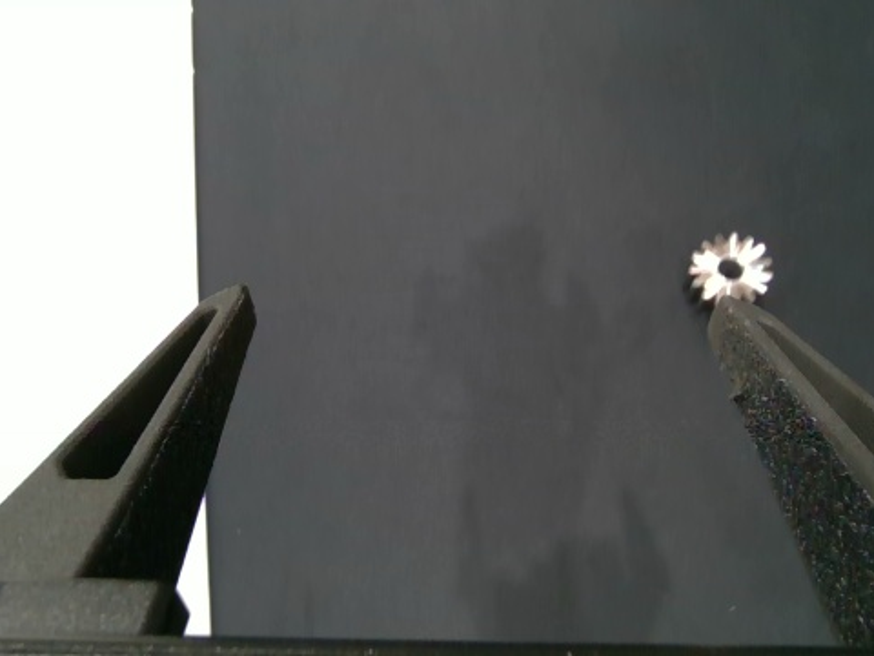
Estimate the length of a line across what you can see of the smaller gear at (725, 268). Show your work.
Real span ≈ 5.0 cm
Endpoints: (689, 270), (769, 266)
Span in the image = √((769 - 689)² + (270 - 266)²) = 80 px
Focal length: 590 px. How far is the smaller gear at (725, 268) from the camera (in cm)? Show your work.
Distance = focal length × real span / span in the image = 590 × 5.0 / 80 = 36.9 cm
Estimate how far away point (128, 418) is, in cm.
8.7
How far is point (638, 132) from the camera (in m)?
0.46
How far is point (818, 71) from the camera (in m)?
0.45
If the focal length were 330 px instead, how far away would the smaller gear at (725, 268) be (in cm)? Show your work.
Distance = focal length × real span / span in the image = 330 × 5.0 / 80 = 20.6 cm
